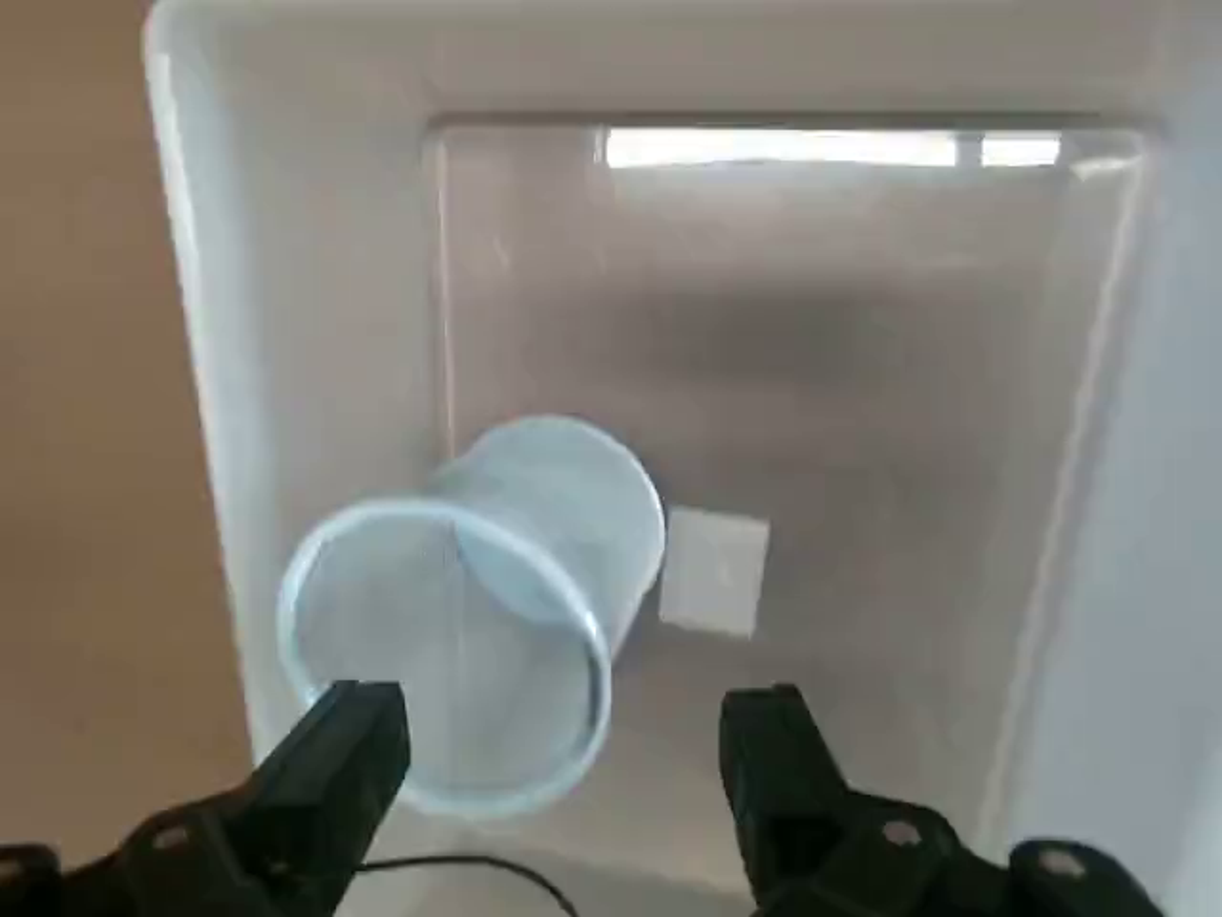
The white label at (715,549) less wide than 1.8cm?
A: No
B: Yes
A
